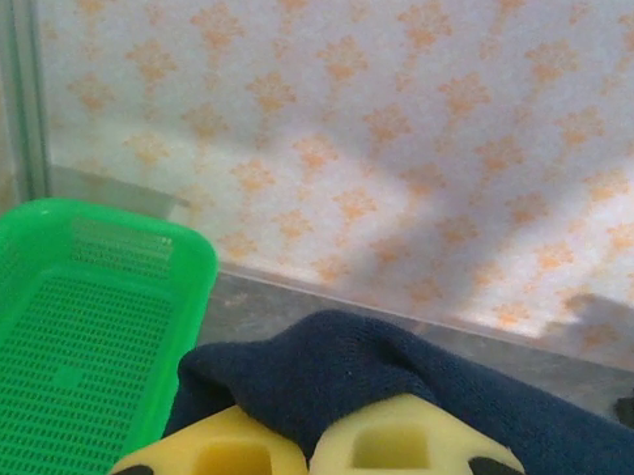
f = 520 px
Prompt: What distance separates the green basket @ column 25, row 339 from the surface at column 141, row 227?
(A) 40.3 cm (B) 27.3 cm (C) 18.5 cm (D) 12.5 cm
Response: (C) 18.5 cm

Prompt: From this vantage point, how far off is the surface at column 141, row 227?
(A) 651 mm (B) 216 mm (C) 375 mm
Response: (A) 651 mm

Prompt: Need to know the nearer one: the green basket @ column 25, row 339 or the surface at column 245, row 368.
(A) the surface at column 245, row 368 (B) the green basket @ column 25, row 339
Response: (A) the surface at column 245, row 368

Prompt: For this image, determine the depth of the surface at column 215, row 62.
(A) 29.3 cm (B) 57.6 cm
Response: (B) 57.6 cm

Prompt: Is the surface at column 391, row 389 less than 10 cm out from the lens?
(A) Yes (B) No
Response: (A) Yes

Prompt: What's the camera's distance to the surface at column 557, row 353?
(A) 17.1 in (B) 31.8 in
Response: (B) 31.8 in

